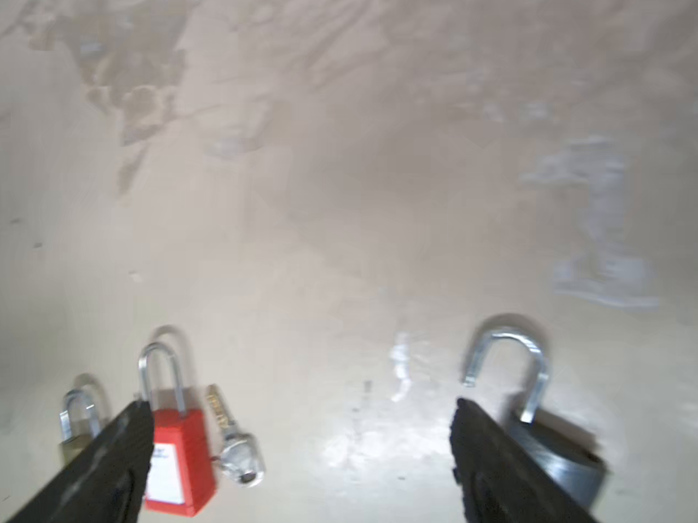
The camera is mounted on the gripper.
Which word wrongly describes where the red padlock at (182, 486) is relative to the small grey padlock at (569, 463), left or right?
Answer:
Right
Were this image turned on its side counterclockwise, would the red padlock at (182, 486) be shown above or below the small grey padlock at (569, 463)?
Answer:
Below
